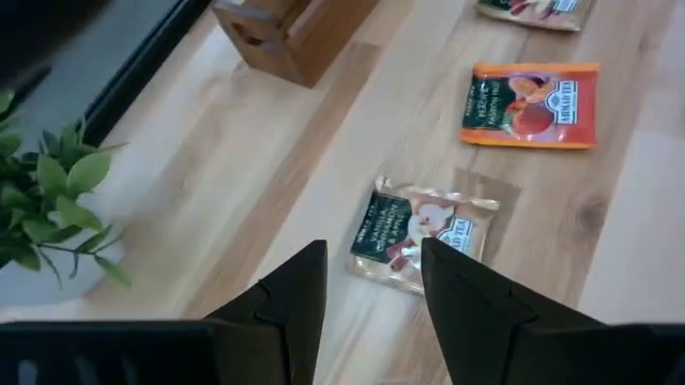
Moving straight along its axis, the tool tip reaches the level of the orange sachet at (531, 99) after 5.1 inches.
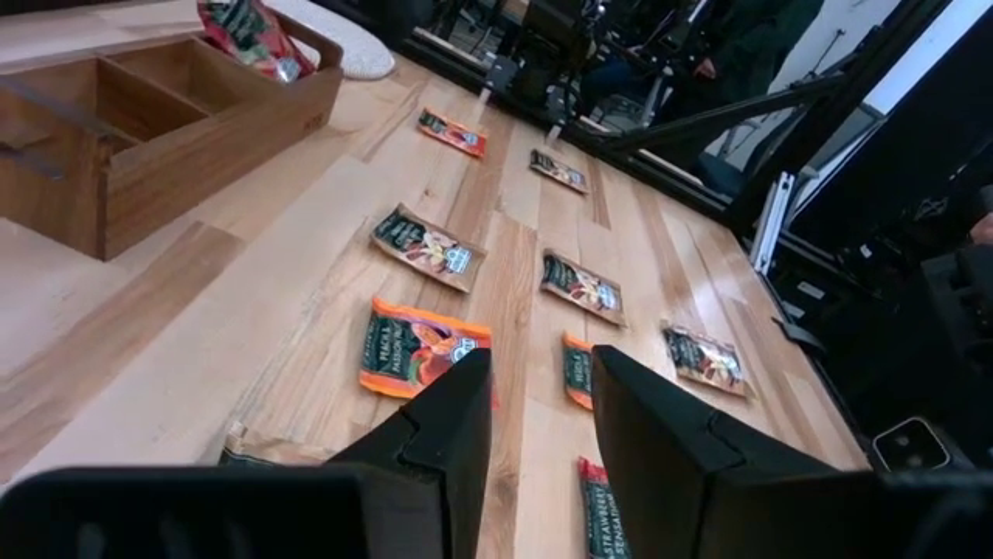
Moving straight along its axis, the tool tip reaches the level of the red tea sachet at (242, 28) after 11.4 inches.
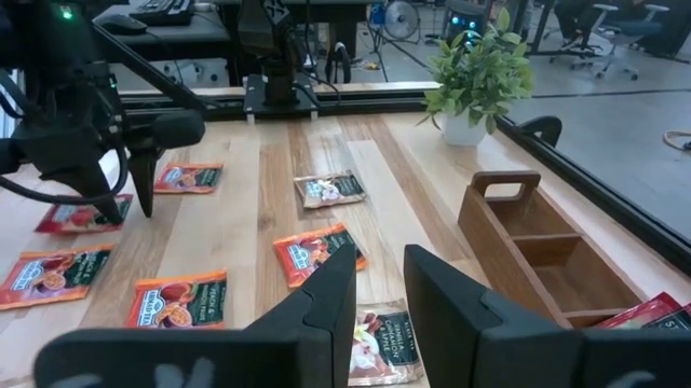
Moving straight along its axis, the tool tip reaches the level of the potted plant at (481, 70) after 15.3 inches.
